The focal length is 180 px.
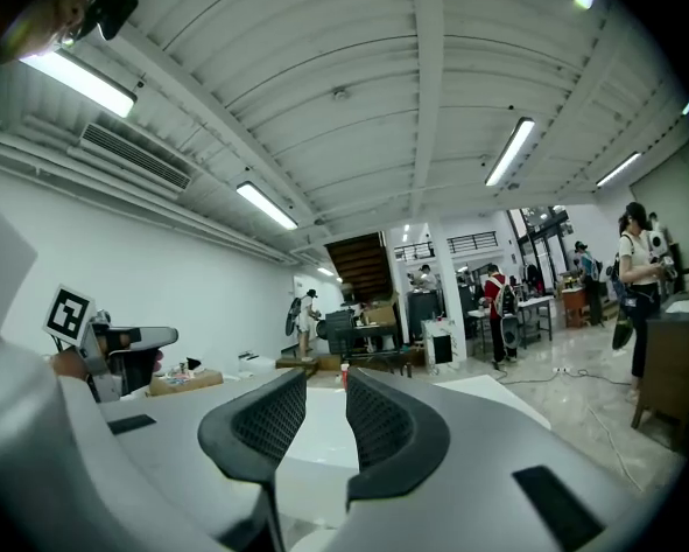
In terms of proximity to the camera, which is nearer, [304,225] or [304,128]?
[304,128]

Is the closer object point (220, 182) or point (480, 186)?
point (220, 182)

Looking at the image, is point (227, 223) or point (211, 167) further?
point (227, 223)

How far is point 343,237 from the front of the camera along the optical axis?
3.499m

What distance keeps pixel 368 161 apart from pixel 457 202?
2143 mm

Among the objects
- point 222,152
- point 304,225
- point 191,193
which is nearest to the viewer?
point 222,152

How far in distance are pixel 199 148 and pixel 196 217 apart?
0.895 meters

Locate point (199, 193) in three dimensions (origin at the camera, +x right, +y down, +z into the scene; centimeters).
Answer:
(-185.4, -109.8, 175.5)

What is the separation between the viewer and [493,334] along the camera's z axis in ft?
7.028

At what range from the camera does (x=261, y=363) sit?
238.3 centimetres

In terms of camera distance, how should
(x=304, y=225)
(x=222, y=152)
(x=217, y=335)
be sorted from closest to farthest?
(x=222, y=152) → (x=217, y=335) → (x=304, y=225)

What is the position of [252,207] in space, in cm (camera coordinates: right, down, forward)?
(-138.1, -105.5, 237.7)

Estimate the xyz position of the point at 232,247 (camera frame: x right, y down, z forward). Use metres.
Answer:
(-2.030, -0.523, 2.844)

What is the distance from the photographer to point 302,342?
3.407 metres

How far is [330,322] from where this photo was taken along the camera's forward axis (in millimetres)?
3419

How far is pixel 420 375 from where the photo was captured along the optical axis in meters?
2.363

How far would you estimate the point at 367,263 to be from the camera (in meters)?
4.293

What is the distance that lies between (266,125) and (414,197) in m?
2.268

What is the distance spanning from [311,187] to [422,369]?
10.613ft

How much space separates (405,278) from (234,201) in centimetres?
343.4

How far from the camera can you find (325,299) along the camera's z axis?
19.087 feet

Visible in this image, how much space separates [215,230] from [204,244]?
411 mm

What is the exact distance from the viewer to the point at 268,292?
3.615m
